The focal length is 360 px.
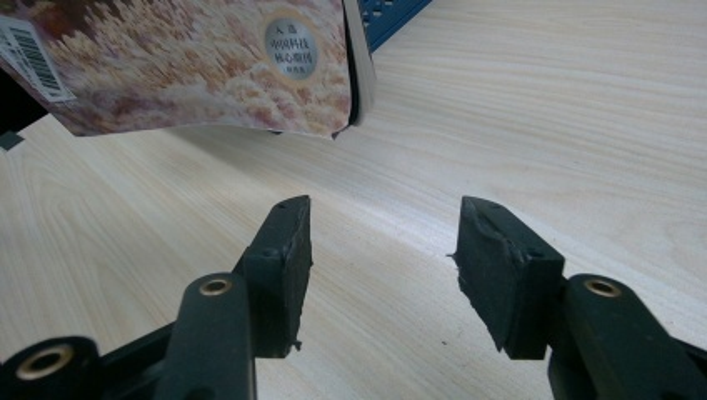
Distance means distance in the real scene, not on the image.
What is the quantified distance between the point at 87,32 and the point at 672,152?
11.54 inches

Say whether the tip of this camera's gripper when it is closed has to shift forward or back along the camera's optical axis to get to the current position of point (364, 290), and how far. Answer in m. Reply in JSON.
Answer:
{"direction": "forward", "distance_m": 0.069}

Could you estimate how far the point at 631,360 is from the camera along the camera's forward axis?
5.0 cm

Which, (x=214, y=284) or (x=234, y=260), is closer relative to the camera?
(x=214, y=284)

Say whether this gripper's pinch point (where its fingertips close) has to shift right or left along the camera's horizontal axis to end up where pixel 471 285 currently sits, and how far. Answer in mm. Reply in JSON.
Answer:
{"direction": "right", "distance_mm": 21}

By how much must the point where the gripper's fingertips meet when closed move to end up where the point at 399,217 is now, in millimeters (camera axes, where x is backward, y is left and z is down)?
(-93, -17, 4)

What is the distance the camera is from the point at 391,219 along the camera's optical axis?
206mm

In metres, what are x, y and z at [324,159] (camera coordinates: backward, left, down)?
(-0.253, 0.020, -0.028)

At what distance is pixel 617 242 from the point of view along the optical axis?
0.543 ft

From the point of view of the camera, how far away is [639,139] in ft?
0.654

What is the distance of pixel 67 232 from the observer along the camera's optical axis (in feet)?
0.882

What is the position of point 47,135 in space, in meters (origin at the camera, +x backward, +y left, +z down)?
(-0.386, 0.328, -0.068)

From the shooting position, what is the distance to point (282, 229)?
3.21 inches

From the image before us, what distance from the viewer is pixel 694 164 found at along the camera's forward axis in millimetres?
182

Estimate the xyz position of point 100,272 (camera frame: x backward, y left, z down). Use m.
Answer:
(-0.233, 0.164, 0.047)

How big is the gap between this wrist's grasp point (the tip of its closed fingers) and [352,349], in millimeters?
80

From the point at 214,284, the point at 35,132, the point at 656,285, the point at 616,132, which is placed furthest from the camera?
the point at 35,132

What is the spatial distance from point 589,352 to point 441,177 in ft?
0.546

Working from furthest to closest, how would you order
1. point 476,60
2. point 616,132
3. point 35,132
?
point 35,132 > point 476,60 > point 616,132

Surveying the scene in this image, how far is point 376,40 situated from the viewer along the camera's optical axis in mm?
333

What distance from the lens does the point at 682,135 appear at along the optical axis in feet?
0.636

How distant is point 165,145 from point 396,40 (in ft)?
0.748

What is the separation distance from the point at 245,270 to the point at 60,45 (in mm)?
170

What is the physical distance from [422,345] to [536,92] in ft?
0.613

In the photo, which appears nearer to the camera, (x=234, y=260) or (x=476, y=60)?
(x=234, y=260)

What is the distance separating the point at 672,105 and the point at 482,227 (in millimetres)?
209

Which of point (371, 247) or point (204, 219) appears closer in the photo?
point (371, 247)
